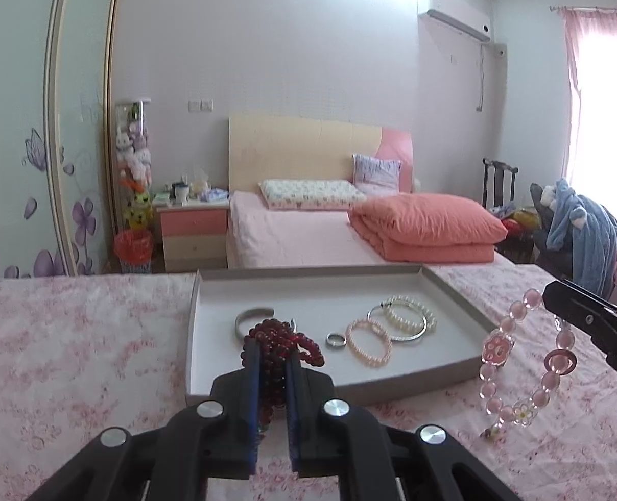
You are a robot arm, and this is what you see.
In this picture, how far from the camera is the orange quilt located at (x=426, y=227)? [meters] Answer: roughly 1.280 meters
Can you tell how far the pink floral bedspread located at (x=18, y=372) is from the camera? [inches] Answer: roughly 7.5 inches
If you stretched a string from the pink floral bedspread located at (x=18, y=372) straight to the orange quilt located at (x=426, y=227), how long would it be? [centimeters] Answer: roughly 136.4 centimeters
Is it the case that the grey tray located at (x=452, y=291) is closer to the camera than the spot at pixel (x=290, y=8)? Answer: yes
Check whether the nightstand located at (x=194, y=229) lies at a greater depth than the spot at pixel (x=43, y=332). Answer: yes
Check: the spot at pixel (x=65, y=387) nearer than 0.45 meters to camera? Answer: yes
